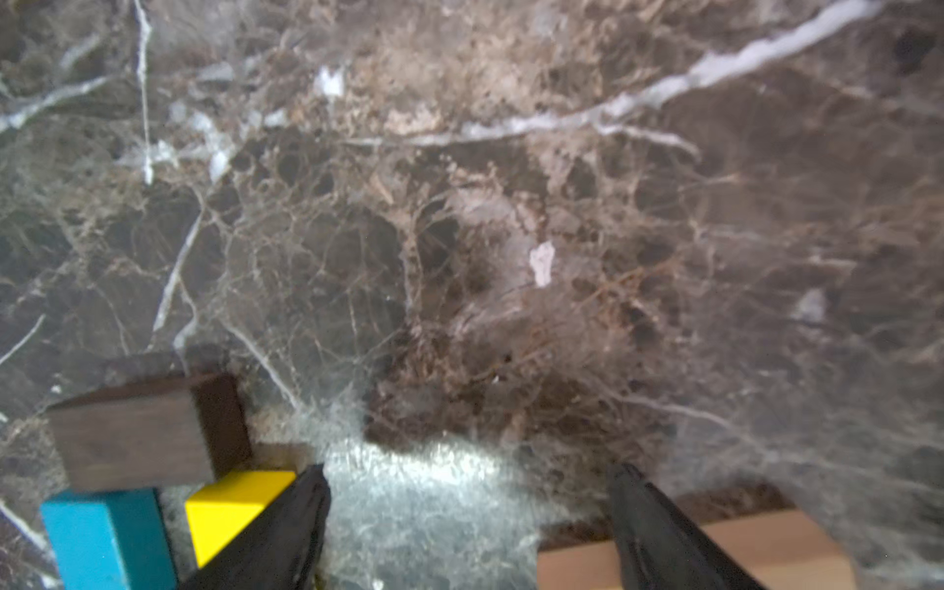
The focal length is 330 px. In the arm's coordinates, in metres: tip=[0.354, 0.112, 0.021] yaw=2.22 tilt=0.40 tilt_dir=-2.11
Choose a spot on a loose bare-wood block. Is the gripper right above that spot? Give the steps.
Loose bare-wood block: at (776, 549)
Spot straight below the gripper: (475, 467)
Gap right in the image ≈ 0.078 m
Gap up in the image ≈ -0.006 m
Image right, in the arm's axes = (cos(yaw), sin(yaw)) = (cos(2.22), sin(2.22)) = (-0.605, 0.797)
Image up, in the arm's axes = (-sin(yaw), cos(yaw)) = (-0.797, -0.605)
Move = gap right * image right + gap up * image up = 0.078 * (-0.605, 0.797) + (-0.006) * (-0.797, -0.605) = (-0.042, 0.066) m
Goal = tip + move = (0.354, 0.112) + (-0.042, 0.066) = (0.312, 0.178) m
Length of the move = sqrt((-0.042)^2 + 0.066^2) = 0.078 m
Lined up (within 0.02 m)? 0.078 >= 0.02, so no
